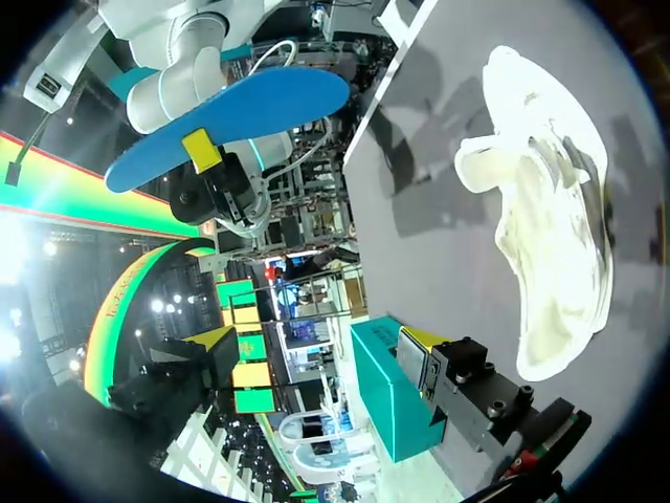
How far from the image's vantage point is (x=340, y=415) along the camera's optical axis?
452.0 cm

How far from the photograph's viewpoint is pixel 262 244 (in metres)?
2.267

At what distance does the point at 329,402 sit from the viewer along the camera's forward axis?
4.880 m

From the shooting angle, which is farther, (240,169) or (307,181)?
(307,181)

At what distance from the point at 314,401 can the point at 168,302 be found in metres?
4.898

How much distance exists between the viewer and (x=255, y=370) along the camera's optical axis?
189.12 inches

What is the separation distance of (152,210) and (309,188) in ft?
12.478

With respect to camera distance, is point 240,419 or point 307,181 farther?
point 240,419

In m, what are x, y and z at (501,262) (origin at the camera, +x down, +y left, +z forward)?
(0.015, -0.233, 0.230)

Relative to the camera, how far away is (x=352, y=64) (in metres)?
1.895

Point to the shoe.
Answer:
(550, 232)

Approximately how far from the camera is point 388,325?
2.017 feet

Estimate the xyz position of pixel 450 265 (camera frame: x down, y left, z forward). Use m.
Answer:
(0.026, -0.220, 0.354)

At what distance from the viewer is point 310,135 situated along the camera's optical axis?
2472 millimetres

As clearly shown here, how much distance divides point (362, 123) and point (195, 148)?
0.613 meters

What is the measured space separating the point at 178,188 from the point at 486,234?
426 millimetres

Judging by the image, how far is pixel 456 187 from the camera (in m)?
0.299

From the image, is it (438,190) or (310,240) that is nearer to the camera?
(438,190)
